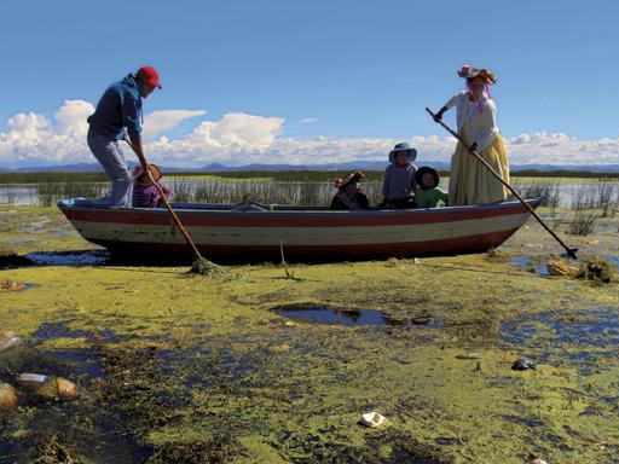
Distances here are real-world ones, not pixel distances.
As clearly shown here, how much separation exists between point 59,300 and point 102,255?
9.03 ft

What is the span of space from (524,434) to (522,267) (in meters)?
4.21

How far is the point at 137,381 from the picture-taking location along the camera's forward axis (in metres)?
3.00

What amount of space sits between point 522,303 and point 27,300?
424 centimetres

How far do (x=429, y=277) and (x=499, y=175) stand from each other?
2.02 metres

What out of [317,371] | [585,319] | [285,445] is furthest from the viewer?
[585,319]

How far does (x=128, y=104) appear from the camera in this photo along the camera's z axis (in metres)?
5.86

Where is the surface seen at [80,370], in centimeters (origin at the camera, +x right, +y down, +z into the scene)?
(-131, 79, 317)

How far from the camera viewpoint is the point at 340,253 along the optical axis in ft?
21.8

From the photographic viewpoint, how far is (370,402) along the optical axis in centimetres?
270

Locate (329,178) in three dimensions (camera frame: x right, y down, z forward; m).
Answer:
(0.98, -2.62, 26.51)

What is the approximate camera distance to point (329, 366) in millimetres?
3211

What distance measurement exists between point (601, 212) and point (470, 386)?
495 inches

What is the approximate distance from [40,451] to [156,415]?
0.51 meters

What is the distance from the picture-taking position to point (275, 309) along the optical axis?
448 cm

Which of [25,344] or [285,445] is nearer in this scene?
[285,445]

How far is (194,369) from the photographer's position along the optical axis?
10.4 ft

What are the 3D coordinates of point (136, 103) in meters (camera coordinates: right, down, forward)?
(-1.85, -1.38, 5.89)

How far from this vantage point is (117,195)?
248 inches

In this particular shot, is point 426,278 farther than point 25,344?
Yes

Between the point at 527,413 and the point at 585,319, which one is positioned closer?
the point at 527,413

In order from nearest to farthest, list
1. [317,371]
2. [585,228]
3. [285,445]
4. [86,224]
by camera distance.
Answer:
[285,445] < [317,371] < [86,224] < [585,228]

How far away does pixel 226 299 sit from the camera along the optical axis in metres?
4.83
